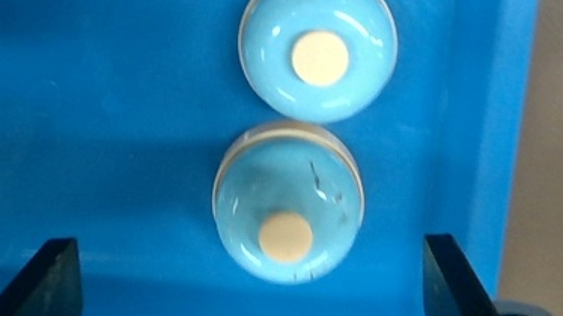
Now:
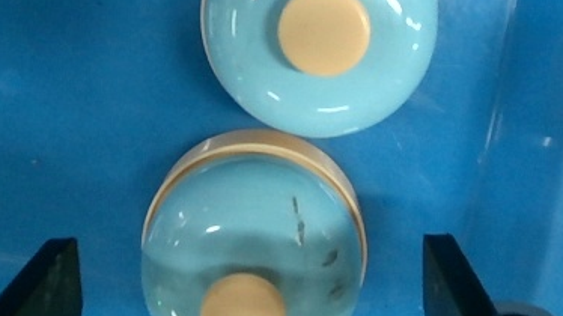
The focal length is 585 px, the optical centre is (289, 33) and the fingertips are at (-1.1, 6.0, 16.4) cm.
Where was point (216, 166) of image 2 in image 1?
[257, 147]
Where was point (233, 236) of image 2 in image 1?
[273, 189]
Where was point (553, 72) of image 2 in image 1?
[473, 67]
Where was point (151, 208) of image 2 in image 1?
[216, 179]
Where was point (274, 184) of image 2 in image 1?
[297, 155]
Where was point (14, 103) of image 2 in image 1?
[114, 117]
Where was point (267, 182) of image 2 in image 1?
[292, 155]
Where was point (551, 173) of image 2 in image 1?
[476, 134]
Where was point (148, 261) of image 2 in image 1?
[219, 212]
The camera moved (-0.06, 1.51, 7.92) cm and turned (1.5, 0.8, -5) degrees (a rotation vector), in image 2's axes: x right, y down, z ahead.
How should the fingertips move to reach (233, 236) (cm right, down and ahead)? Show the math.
In image 1: (273, 189)
Lens distortion: small
Corrected for the turn = (273, 189) rotated by (-1.5, -0.8, 5) degrees = (250, 203)
Disparity in y = 203 - 236 = -33 px
Pixels from centre = 203 - 33 = 170 px
Depth = (focal length * move down - pixels from centre * move ahead) / disparity = (585 * 1.51 - 170 * 7.92) / (-33) = (883.35 - 1346.4) / (-33) = -463.05 / (-33) = 14.0 cm
Right of the camera = (x - centre x) * depth / focal length = (233 - 289) * 14.0 / 585 = -1.3 cm
Down from the camera = (y - centre y) * depth / focal length = (236 - 33) * 14.0 / 585 = 4.9 cm
From the fingertips = (right, down, depth) - fingertips = (-1.3, 4.9, 14.0) - (-1.1, 6.0, 16.4) = (-0.2, -1.1, -2.4) cm
Would closing now pinch that exact spot? maybe
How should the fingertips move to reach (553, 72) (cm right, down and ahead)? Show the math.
In image 1: (473, 67)
Lens distortion: small
Corrected for the turn = (473, 67) rotated by (-1.5, -0.8, 5) degrees = (460, 98)
Disparity in x = 460 - 553 = -93 px
Pixels from centre = 460 - 289 = 171 px
Depth = (focal length * move right - pixels from centre * move ahead) / disparity = (585 * (-0.06) - 171 * 7.92) / (-93) = (-35.1 - 1354.32) / (-93) = -1389.42 / (-93) = 14.9 cm
Right of the camera = (x - centre x) * depth / focal length = (553 - 289) * 14.9 / 585 = 6.7 cm
Down from the camera = (y - centre y) * depth / focal length = (72 - 33) * 14.9 / 585 = 1.0 cm
From the fingertips = (right, down, depth) - fingertips = (6.7, 1.0, 14.9) - (-1.1, 6.0, 16.4) = (7.8, -5.0, -1.5) cm
Would closing now pinch that exact spot? no
